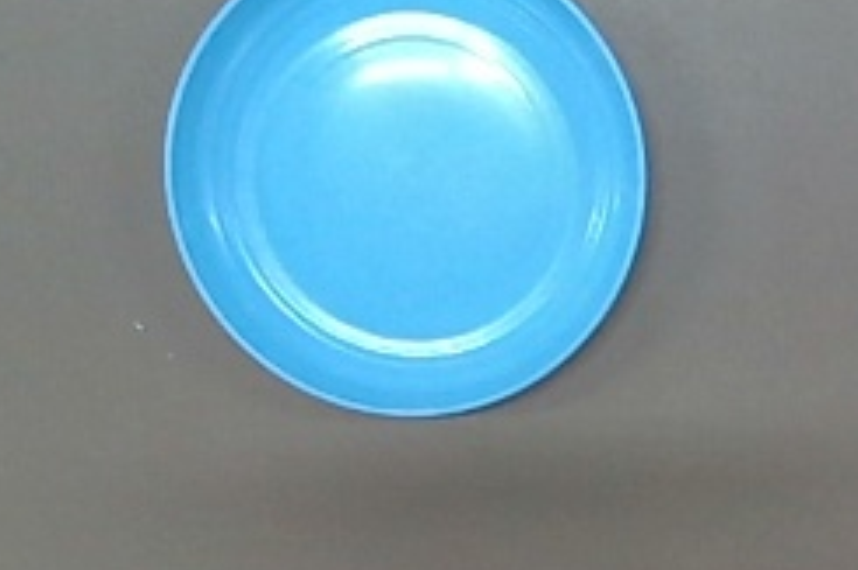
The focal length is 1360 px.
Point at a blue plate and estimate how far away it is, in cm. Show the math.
Position in the image: (400, 141)
Edge pixels: (169, 173), (642, 173)
Size in pixels = 642 - 169 = 473 px
True size ~ 19.6 cm
Distance from the camera = focal length * true size / size in pixels = 1360 * 19.6 / 473 = 56.4 cm
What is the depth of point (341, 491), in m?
0.606
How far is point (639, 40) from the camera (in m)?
0.568
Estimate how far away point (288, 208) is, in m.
0.574
